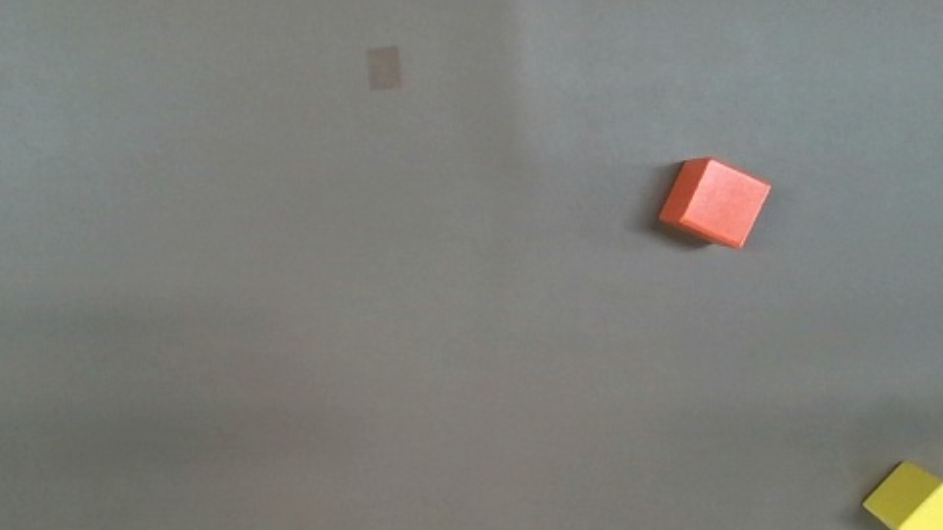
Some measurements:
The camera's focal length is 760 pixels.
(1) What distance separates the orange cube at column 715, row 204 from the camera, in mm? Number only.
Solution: 526
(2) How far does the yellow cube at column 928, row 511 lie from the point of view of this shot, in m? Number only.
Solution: 0.558
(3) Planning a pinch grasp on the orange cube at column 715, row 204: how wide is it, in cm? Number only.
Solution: 6.3
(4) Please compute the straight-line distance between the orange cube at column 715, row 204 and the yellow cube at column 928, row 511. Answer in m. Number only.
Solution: 0.285
